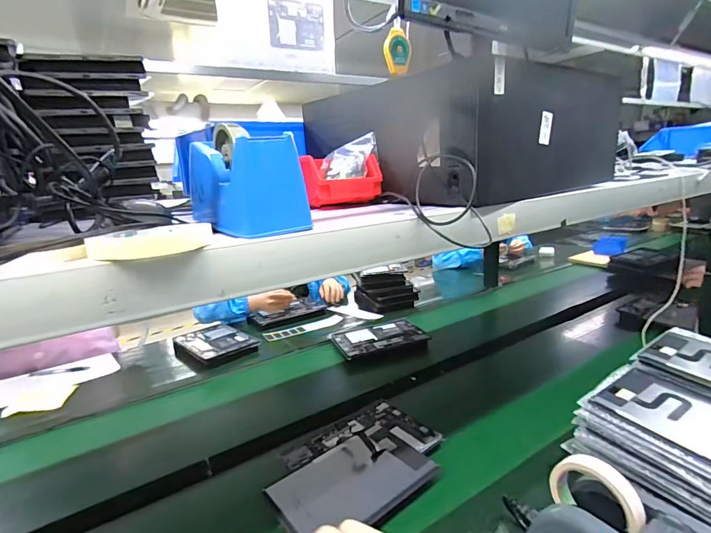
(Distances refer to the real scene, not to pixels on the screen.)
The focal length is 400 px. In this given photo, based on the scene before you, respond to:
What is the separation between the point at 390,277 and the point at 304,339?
399 millimetres

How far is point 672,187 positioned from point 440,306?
0.794 m

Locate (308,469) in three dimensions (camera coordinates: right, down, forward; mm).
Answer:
(-77, 333, 656)

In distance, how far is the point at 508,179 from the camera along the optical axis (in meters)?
0.525

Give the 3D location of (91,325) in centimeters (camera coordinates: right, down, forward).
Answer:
(-20.0, 4.5, 30.2)

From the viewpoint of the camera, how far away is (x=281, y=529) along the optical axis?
55.9 centimetres

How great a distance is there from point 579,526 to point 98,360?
4.043 feet

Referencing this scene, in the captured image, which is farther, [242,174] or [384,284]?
[384,284]

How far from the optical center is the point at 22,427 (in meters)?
0.901

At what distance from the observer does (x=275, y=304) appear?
1381 millimetres

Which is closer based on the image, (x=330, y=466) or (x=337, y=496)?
(x=337, y=496)

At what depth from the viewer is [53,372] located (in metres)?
1.118

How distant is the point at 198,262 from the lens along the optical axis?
333mm

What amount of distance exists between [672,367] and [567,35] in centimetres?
64.0

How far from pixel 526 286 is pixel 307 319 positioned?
91.5 centimetres

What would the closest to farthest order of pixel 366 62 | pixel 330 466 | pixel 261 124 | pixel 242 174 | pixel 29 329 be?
pixel 29 329
pixel 242 174
pixel 330 466
pixel 261 124
pixel 366 62

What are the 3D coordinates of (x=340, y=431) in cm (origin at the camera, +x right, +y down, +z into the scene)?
(-2.8, 31.6, 76.4)

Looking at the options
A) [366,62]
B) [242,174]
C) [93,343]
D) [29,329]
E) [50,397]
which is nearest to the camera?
[29,329]

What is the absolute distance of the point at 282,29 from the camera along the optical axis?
3.377ft

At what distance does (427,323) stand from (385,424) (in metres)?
0.738

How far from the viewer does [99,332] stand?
1257 millimetres

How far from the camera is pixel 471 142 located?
0.491 metres

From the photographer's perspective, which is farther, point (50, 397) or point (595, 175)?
point (50, 397)
